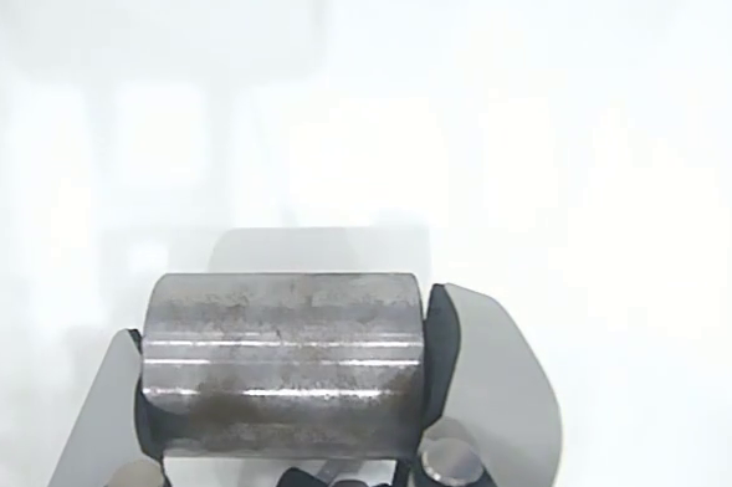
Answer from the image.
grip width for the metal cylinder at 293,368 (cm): 3.6
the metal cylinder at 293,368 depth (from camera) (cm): 11.2
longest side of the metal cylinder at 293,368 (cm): 5.2
